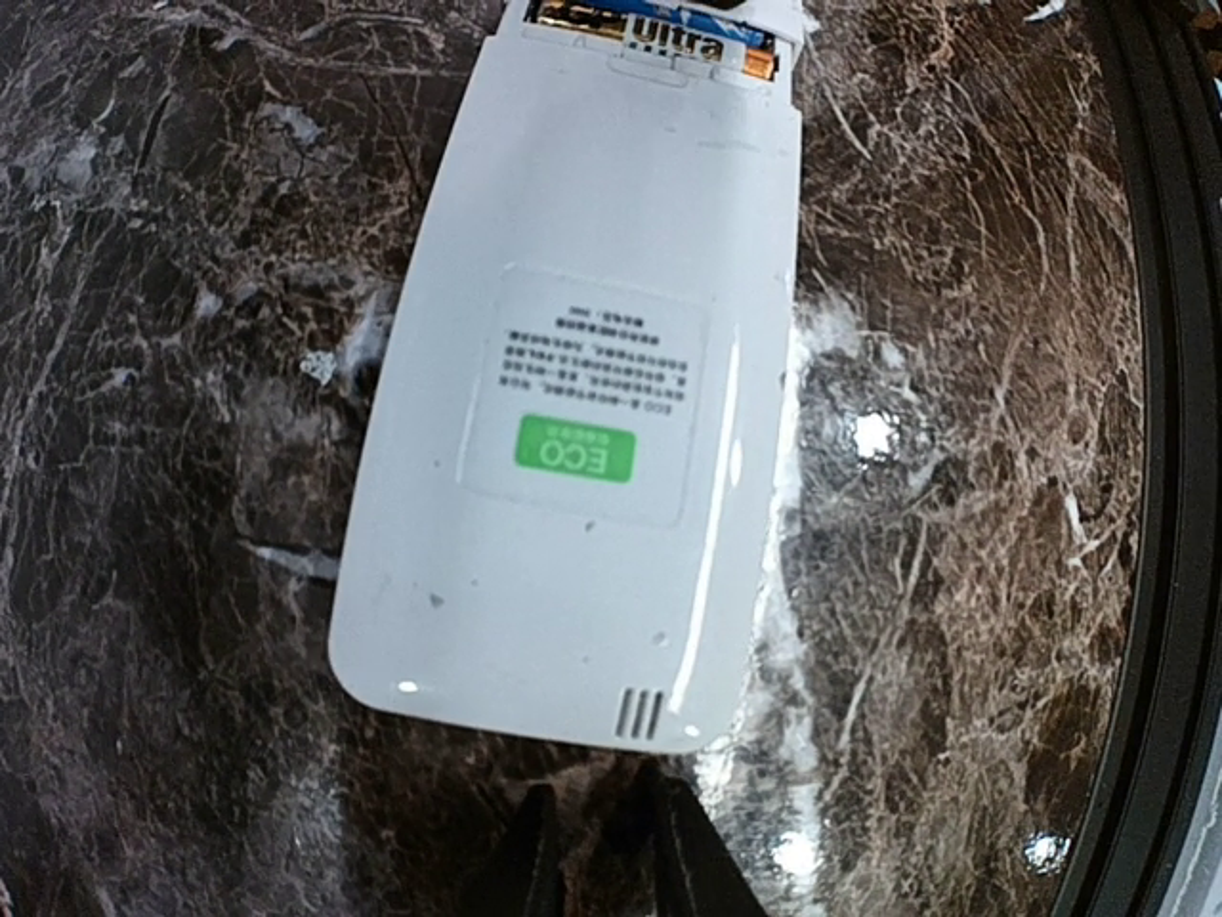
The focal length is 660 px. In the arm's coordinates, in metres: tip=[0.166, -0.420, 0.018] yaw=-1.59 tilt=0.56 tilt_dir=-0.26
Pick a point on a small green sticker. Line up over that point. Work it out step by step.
Small green sticker: at (562, 447)
Where the gripper would land: (606, 797)
Offset right in the picture ~ -0.008 m
Offset up in the picture ~ 0.054 m
Picture right, in the arm's axes = (cos(yaw), sin(yaw)) = (cos(-1.59), sin(-1.59)) = (-0.019, -1.000)
Picture up, in the arm's axes = (-sin(yaw), cos(yaw)) = (1.000, -0.019)
Move = offset right * picture right + offset up * picture up = -0.008 * (-0.019, -1.000) + 0.054 * (1.000, -0.019) = (0.054, 0.007) m
Target = tip + move = (0.166, -0.420) + (0.054, 0.007) = (0.220, -0.413) m
Distance to move = sqrt(0.054**2 + 0.007**2) = 0.054 m
Lined up already (within 0.02 m)? 0.054 >= 0.02, so no
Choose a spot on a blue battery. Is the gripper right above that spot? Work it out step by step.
Blue battery: at (707, 23)
Where the gripper would land: (606, 797)
Offset right in the picture ~ 0.018 m
Offset up in the picture ~ 0.130 m
Picture right, in the arm's axes = (cos(yaw), sin(yaw)) = (cos(-1.59), sin(-1.59)) = (-0.019, -1.000)
Picture up, in the arm's axes = (-sin(yaw), cos(yaw)) = (1.000, -0.019)
Move = offset right * picture right + offset up * picture up = 0.018 * (-0.019, -1.000) + 0.130 * (1.000, -0.019) = (0.130, -0.020) m
Target = tip + move = (0.166, -0.420) + (0.130, -0.020) = (0.296, -0.440) m
Distance to move = sqrt(0.130**2 + (-0.020)**2) = 0.132 m
Lined up (within 0.02 m)? 0.132 >= 0.02, so no
